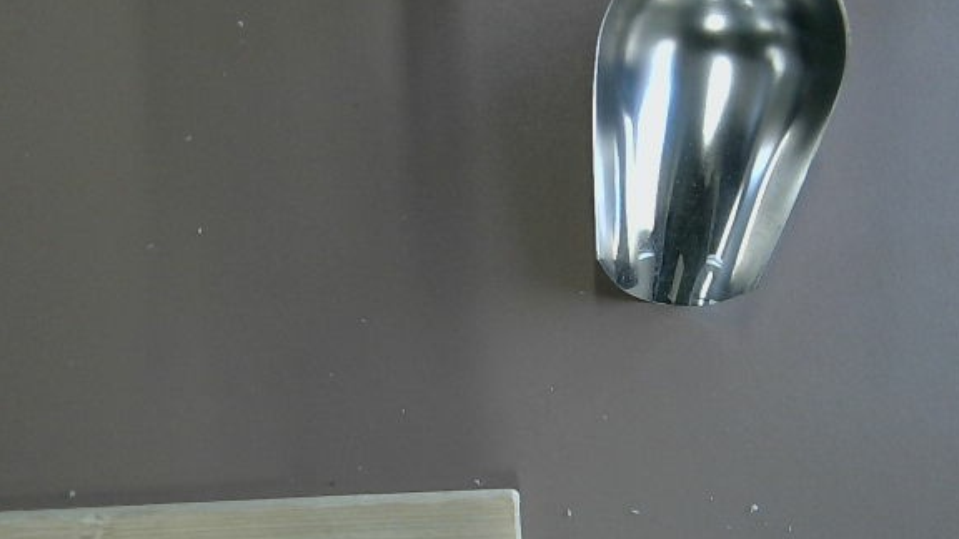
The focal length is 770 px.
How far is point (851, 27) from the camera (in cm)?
33.6
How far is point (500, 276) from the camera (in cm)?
34.2
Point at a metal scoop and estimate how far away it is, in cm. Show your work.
Pixel: (725, 34)
Edges: (595, 117), (828, 117)
Span in pixels = 828 − 595 = 233 px
Actual span ≈ 9.2 cm
Distance = focal length × actual span ÷ span in pixels = 770 × 9.2 ÷ 233 = 30.4 cm
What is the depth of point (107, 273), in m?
0.353
